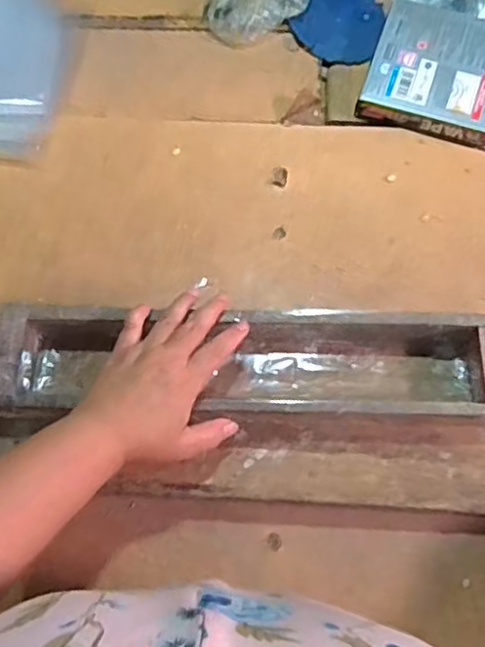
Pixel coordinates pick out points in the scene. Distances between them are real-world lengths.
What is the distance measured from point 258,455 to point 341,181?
0.967ft

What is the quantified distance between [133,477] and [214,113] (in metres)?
0.388

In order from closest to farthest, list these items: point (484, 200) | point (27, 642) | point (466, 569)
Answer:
point (27, 642)
point (466, 569)
point (484, 200)

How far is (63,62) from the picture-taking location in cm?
71.2

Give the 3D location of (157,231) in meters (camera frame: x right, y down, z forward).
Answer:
(-0.081, -0.087, 0.604)

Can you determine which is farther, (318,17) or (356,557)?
(318,17)

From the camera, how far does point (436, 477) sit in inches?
19.73

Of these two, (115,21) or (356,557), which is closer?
(356,557)

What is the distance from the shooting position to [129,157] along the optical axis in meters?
0.642

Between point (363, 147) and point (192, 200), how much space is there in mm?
187

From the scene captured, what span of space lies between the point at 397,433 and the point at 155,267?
0.266m

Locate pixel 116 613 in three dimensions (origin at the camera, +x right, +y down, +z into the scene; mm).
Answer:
(-58, 134, 288)

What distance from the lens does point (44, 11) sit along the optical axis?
0.759 metres

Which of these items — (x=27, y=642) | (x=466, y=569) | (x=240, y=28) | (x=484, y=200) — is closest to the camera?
(x=27, y=642)

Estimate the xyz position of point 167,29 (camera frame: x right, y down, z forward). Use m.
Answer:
(-0.084, -0.329, 0.716)

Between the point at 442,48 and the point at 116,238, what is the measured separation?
1.283 feet

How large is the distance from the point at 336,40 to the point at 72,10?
0.989ft

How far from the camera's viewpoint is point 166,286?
0.590 meters

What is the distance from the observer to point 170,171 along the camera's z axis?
63.6 centimetres

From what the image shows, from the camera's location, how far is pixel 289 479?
19.85 inches

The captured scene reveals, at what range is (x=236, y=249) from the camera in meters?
0.609

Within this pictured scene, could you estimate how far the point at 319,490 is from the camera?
500 mm

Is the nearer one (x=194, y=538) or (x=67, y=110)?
(x=194, y=538)
